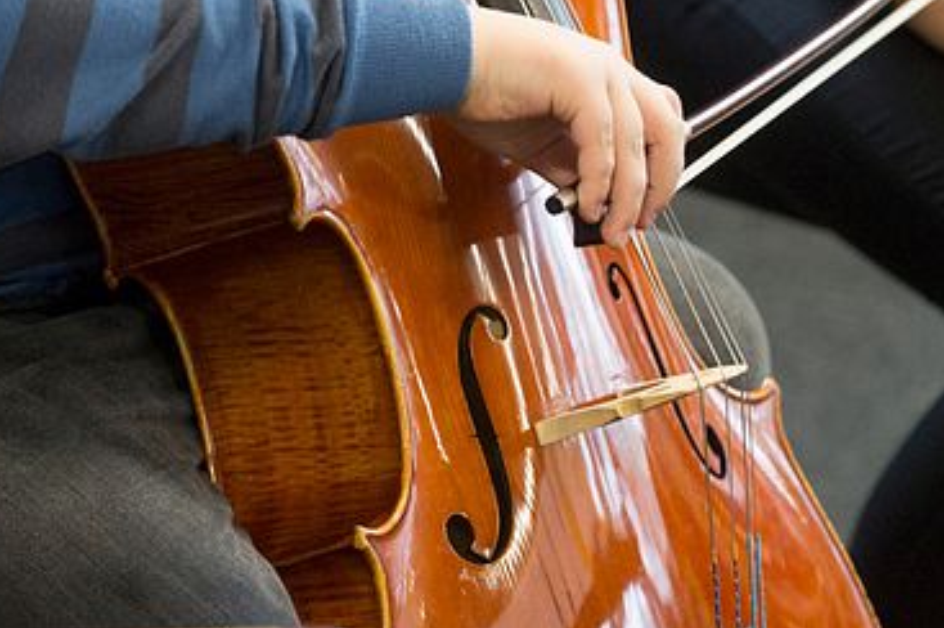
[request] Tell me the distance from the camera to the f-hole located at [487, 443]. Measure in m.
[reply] That's 1.56 meters.
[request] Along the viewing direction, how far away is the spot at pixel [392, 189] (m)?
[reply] Somewhere near 1.60 meters.
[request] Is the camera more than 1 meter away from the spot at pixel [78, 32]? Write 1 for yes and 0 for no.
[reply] 1
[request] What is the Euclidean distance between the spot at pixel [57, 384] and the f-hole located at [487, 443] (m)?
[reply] They're about 0.20 meters apart.
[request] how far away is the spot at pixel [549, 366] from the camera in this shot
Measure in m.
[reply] I'd estimate 1.60 meters.
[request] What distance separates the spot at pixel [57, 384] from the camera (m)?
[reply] Somewhere near 1.57 meters.
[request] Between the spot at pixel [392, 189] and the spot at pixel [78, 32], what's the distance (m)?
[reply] The distance is about 0.19 meters.
